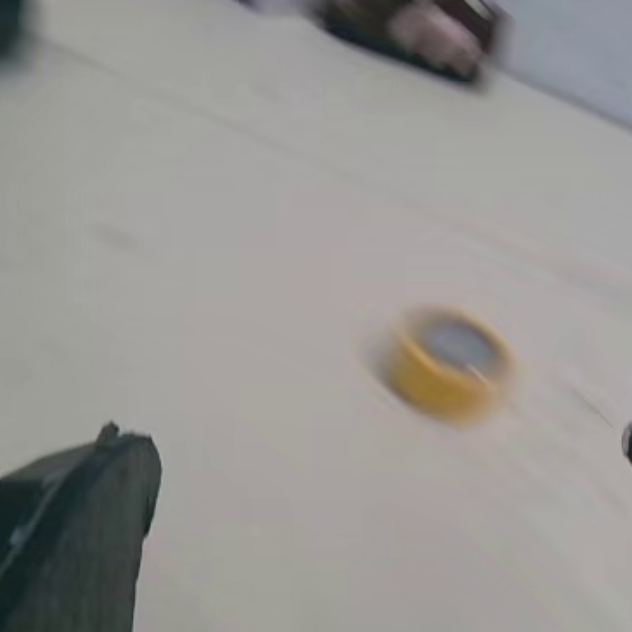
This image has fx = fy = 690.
Q: What's the camera depth reading for the yellow tape roll in inches? Roughly is fine.
A: 10 in
Q: 0.7 in of clearance, enough for the yellow tape roll?
A: Nope
